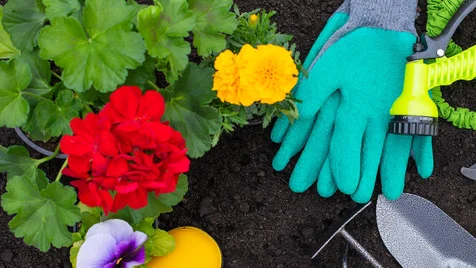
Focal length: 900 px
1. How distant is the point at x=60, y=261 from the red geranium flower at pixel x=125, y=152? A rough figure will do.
292 millimeters
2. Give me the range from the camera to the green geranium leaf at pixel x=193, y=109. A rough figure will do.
830 millimeters
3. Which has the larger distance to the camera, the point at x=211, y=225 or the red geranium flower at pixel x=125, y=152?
the point at x=211, y=225
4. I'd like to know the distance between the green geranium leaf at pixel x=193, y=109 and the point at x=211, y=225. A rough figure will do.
192 millimeters
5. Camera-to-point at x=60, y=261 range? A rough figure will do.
976 millimeters
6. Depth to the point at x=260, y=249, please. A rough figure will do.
989 millimeters
